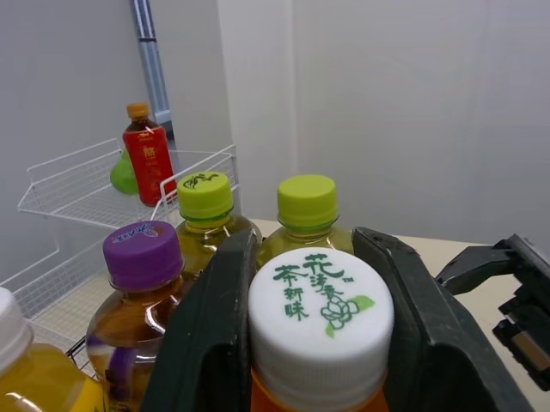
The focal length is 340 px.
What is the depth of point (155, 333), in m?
0.133
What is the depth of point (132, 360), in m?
0.132
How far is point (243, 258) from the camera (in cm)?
7.7
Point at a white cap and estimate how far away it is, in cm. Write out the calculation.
Pixel: (320, 316)
Opposite edges: (250, 329), (392, 329)
Apparent size = 392 - 250 = 142 px
Real size ~ 2.8 cm
Depth = focal length * real size / apparent size = 340 * 2.8 / 142 = 6.7 cm
